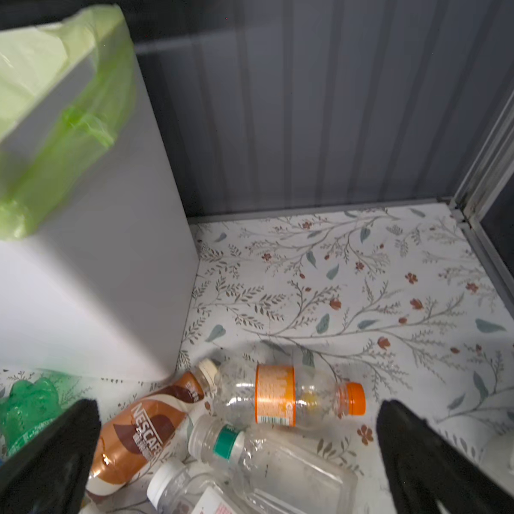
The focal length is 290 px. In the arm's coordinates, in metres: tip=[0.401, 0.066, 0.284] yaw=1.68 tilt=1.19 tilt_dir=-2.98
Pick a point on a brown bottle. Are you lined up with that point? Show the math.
Brown bottle: at (135, 436)
Going straight down, the gripper lands at: (267, 480)
Error right in the picture ≈ -0.131 m
Error up in the picture ≈ 0.037 m
Picture right, in the arm's axes = (cos(yaw), sin(yaw)) = (cos(1.68), sin(1.68)) = (-0.109, 0.994)
Picture up, in the arm's axes = (-sin(yaw), cos(yaw)) = (-0.994, -0.109)
Move = error right × picture right + error up × picture up = -0.131 × (-0.109, 0.994) + 0.037 × (-0.994, -0.109) = (-0.022, -0.134) m
New position = tip + move = (0.401, 0.066) + (-0.022, -0.134) = (0.379, -0.068) m
Distance to move = √((-0.022)² + (-0.134)²) = 0.136 m
Lined up (within 0.02 m)? 0.136 ≥ 0.02, so no
